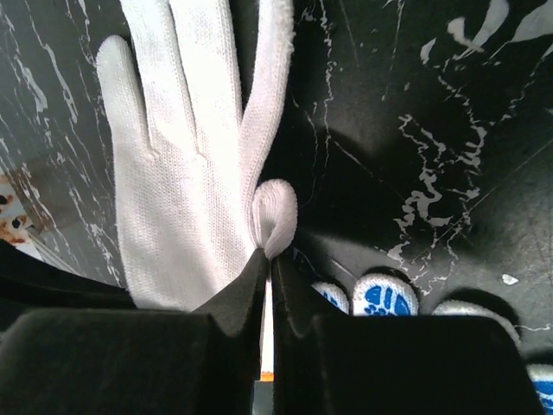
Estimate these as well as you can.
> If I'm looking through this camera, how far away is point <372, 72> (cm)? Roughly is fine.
10 cm.
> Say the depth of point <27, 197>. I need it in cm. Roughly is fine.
46 cm.
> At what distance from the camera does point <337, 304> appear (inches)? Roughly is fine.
6 in.
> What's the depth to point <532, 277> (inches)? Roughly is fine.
4 in.
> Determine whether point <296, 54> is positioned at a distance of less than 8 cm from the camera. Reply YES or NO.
NO.
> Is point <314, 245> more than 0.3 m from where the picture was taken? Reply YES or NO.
NO.
